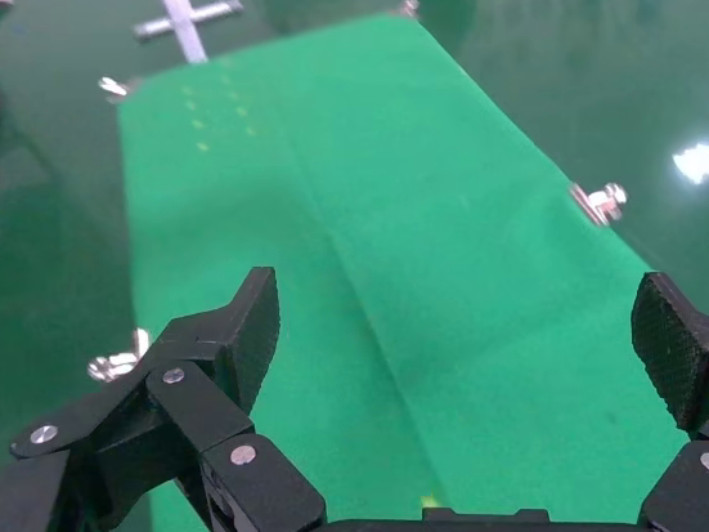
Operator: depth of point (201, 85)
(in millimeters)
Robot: ~1040 mm
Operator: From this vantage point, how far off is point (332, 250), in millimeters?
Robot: ~724 mm
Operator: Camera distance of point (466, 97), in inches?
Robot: ~33.9 in
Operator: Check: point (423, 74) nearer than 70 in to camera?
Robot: yes
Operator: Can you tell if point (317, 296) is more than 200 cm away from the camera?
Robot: no
